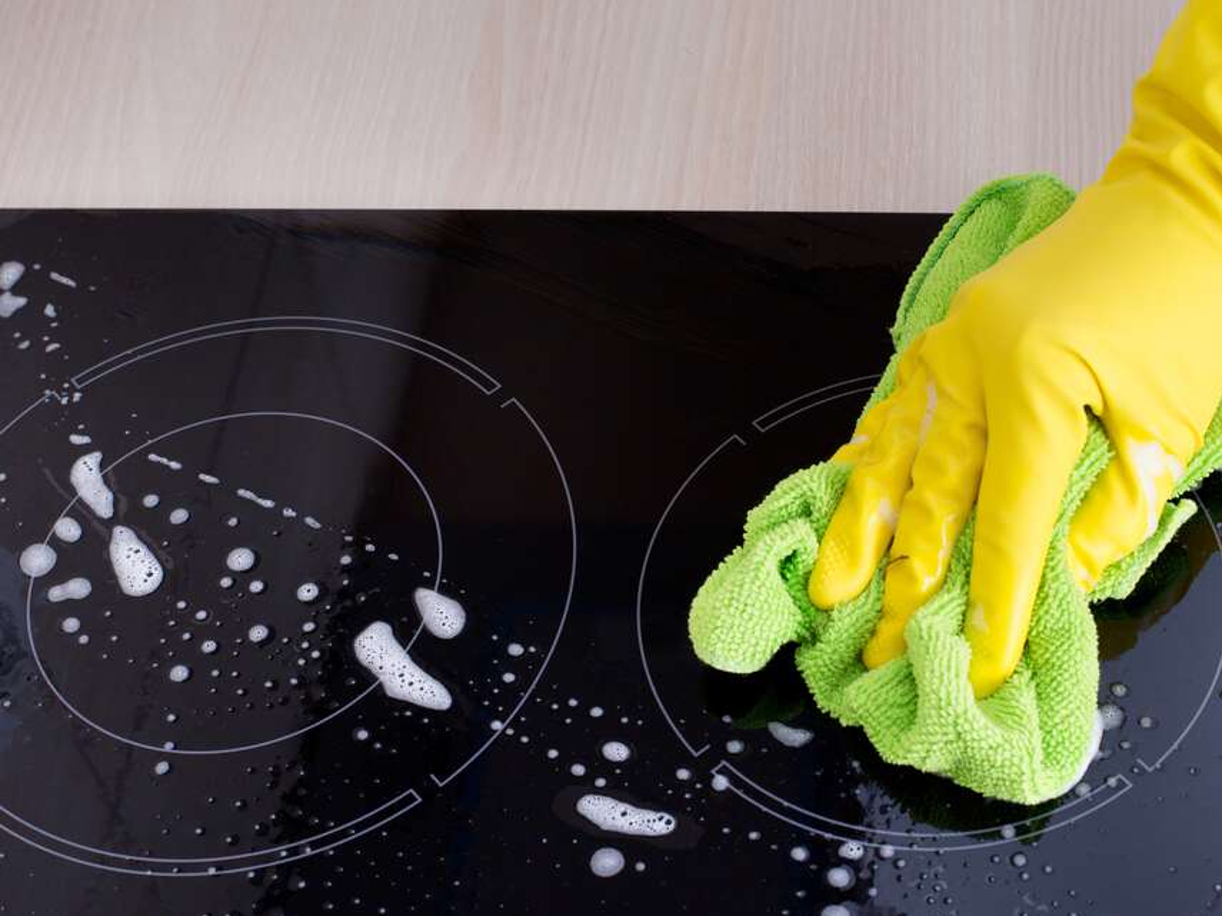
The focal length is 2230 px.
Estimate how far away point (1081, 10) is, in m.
0.904
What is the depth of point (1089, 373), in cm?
70.7
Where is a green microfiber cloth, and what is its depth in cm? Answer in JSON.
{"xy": [936, 653], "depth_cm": 69.0}
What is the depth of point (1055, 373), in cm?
70.3
